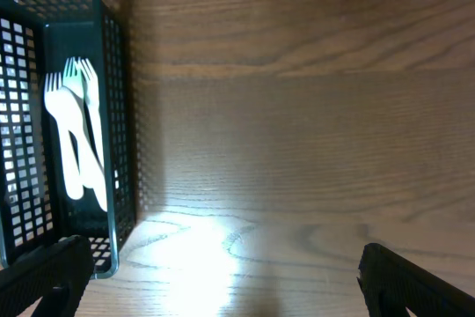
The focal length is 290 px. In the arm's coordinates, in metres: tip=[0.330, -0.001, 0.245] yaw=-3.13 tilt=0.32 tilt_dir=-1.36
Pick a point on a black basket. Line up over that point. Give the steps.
Black basket: pixel (29, 33)
Where the gripper would land: (238, 162)
Gap right in the picture ≈ -0.239 m
Gap up in the picture ≈ 0.147 m
Picture right, in the arm's axes = (cos(yaw), sin(yaw)) = (cos(-3.13), sin(-3.13)) = (-1.000, -0.012)
Picture up, in the arm's axes = (-sin(yaw), cos(yaw)) = (0.012, -1.000)
Move = gap right × picture right + gap up × picture up = -0.239 × (-1.000, -0.012) + 0.147 × (0.012, -1.000) = (0.241, -0.144) m
New position = tip + move = (0.330, -0.001) + (0.241, -0.144) = (0.571, -0.145) m
Distance to move = √(0.241² + (-0.144)²) = 0.281 m
Lined up before the move (within 0.02 m)? 0.281 ≥ 0.02, so no
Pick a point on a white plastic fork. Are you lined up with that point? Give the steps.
White plastic fork: pixel (53, 82)
Where the gripper would land: (238, 162)
Gap right in the picture ≈ -0.223 m
Gap up in the picture ≈ 0.095 m
Picture right, in the arm's axes = (cos(yaw), sin(yaw)) = (cos(-3.13), sin(-3.13)) = (-1.000, -0.012)
Picture up, in the arm's axes = (-sin(yaw), cos(yaw)) = (0.012, -1.000)
Move = gap right × picture right + gap up × picture up = -0.223 × (-1.000, -0.012) + 0.095 × (0.012, -1.000) = (0.224, -0.092) m
New position = tip + move = (0.330, -0.001) + (0.224, -0.092) = (0.554, -0.093) m
Distance to move = √(0.224² + (-0.092)²) = 0.242 m
Lined up (within 0.02 m)? 0.242 ≥ 0.02, so no
